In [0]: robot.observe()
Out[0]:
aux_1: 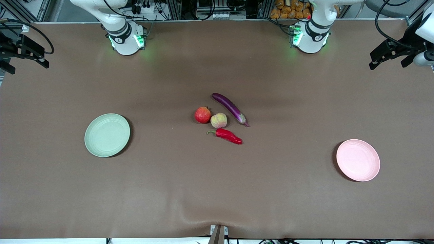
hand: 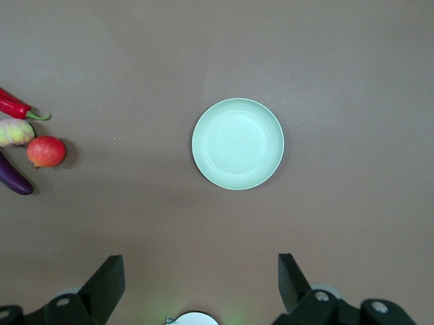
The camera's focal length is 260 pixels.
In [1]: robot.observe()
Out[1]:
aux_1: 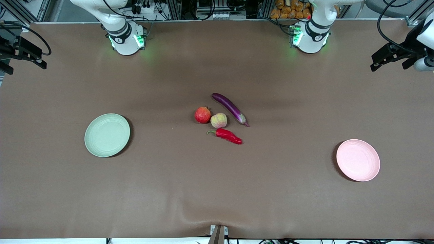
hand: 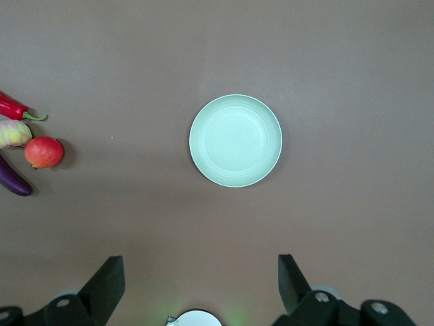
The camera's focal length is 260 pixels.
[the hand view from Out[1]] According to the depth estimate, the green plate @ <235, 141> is 25.5 inches from the camera.
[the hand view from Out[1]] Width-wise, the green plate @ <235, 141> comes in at 8.9 inches.
